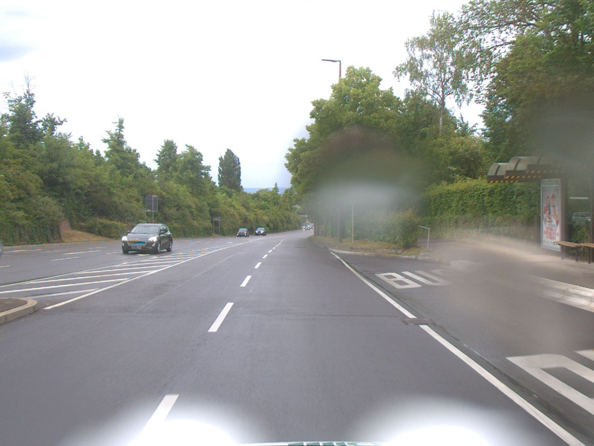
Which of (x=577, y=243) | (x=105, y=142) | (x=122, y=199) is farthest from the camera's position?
(x=105, y=142)

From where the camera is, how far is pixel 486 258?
18.9 meters

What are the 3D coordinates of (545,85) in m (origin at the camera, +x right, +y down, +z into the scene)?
(6.46, -3.40, 15.45)

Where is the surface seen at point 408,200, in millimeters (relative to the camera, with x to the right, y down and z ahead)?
(7800, -1466, 41679)

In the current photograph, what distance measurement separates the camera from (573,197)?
18936 millimetres

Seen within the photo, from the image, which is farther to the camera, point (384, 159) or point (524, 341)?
point (384, 159)

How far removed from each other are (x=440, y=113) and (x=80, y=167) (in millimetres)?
27613

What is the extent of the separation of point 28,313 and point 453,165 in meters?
33.9

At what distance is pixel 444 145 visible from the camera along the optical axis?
4032 centimetres

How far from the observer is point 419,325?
907 cm

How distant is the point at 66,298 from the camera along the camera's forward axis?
11.8 meters

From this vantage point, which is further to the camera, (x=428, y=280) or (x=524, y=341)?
(x=428, y=280)

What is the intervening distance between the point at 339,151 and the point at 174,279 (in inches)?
810

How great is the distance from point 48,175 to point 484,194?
32.3m

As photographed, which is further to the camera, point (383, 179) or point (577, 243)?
point (383, 179)

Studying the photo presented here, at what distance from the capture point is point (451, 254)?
2197 centimetres

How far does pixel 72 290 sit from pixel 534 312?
9649mm

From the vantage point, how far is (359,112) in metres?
36.8

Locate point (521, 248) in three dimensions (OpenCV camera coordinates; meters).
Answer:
(7.67, 0.84, 20.38)

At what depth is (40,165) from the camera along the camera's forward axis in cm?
4205

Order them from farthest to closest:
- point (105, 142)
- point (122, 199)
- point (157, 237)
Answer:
point (105, 142) → point (122, 199) → point (157, 237)

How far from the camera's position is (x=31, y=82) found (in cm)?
4601

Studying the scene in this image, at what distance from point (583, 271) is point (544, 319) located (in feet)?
17.3
